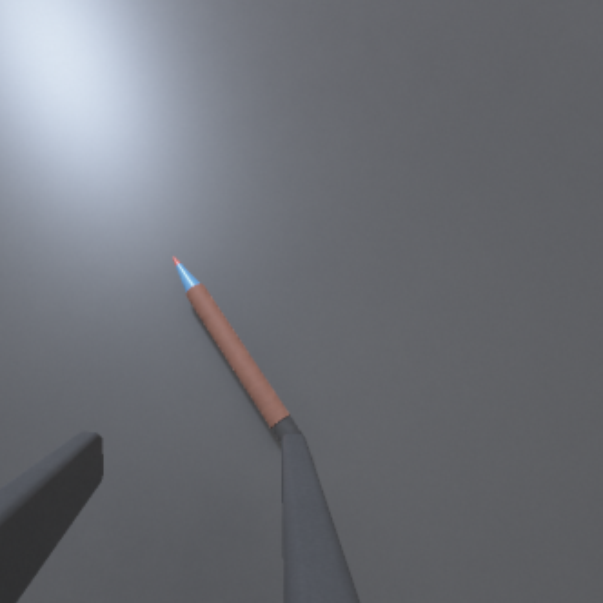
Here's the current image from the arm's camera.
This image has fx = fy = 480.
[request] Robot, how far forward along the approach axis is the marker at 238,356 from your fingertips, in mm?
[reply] That'd be 97 mm.
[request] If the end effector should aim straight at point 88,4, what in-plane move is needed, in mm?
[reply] Needs 119 mm to the left and 244 mm up to point at point 88,4.
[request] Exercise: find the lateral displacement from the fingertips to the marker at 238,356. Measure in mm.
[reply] Estimate: 6 mm to the right.
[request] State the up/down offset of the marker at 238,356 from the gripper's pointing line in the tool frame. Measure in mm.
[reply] 8 mm up in the wrist view.
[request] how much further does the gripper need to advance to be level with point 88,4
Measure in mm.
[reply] Around 256 mm to go.
